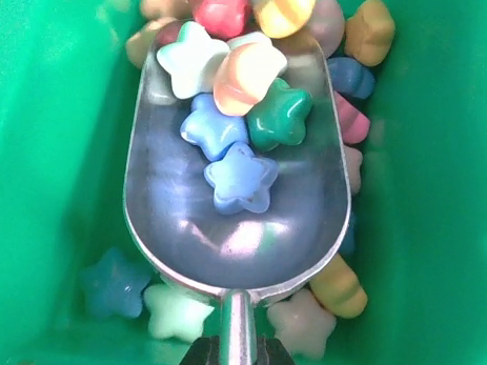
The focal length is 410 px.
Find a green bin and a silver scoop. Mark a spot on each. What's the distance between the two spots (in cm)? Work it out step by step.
Green bin: at (19, 208), depth ≈ 8.8 cm
Silver scoop: at (245, 259), depth ≈ 10.6 cm
Gap in the image plane ≈ 5.1 cm
Depth gap = 10.6 − 8.8 = 1.8 cm
Distance = √(gap in the image plane² + depth gap²) = √(5.1² + 1.8²) = 5.4 cm
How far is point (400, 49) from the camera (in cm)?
14.5
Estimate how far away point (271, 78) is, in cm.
12.2
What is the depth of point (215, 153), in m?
0.123
